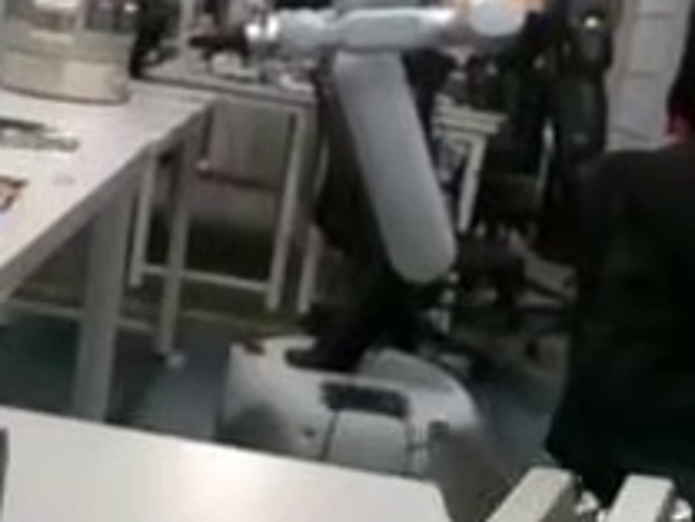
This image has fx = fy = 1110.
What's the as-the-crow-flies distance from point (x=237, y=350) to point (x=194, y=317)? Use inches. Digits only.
48.0
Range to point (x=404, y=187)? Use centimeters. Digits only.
229.2
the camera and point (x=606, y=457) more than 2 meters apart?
No
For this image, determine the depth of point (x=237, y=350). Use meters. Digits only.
2.485
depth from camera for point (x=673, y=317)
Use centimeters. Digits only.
116.5
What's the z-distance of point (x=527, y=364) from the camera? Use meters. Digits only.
3.734
